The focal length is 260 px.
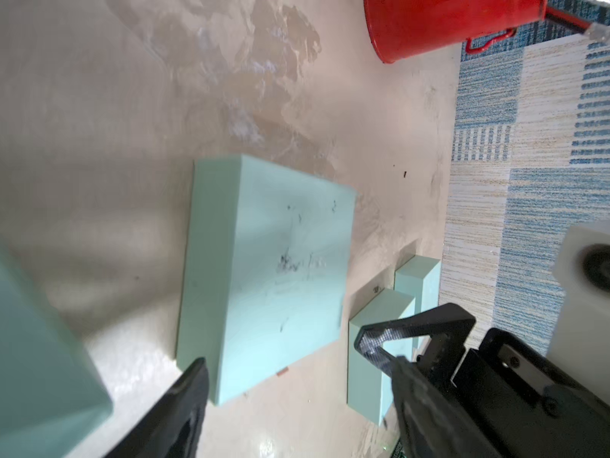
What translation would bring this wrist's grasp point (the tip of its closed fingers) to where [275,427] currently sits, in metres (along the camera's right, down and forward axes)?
(-0.020, 0.083, 0.087)

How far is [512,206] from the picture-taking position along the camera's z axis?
0.519 meters

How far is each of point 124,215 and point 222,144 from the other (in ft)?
0.171

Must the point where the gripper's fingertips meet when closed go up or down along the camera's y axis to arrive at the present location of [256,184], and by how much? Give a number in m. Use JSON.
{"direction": "up", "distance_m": 0.064}

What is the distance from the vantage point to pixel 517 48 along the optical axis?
470 mm

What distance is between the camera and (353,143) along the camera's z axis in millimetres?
216

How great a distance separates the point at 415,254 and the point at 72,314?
407 mm

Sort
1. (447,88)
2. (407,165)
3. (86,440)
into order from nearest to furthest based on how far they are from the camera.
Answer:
(86,440) < (407,165) < (447,88)

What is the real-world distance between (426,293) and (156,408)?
337mm

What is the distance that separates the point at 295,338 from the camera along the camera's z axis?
130 millimetres

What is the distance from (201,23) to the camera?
0.110 meters

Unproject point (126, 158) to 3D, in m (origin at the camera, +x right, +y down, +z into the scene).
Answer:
(-0.068, -0.025, 0.096)

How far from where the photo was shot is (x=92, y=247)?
0.297 feet

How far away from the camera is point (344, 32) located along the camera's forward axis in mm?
186

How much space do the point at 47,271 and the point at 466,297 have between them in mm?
709

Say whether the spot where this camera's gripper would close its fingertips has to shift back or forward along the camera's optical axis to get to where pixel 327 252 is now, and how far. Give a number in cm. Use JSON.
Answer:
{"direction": "forward", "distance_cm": 4.5}

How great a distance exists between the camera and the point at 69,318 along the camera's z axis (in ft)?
0.289

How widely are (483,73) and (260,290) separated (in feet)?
2.077

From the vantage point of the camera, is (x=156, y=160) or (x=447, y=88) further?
(x=447, y=88)

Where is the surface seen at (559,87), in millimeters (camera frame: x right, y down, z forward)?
(446, -234, 448)

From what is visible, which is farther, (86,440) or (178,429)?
(86,440)

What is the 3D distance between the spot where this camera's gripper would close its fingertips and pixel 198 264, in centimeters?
5.8

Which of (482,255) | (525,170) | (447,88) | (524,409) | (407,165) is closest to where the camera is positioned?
(524,409)

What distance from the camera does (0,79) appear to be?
70 millimetres

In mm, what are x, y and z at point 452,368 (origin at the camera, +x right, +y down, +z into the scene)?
(97, 86, 173)

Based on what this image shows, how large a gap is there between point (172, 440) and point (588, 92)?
680 millimetres

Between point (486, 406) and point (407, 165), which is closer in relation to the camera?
point (486, 406)
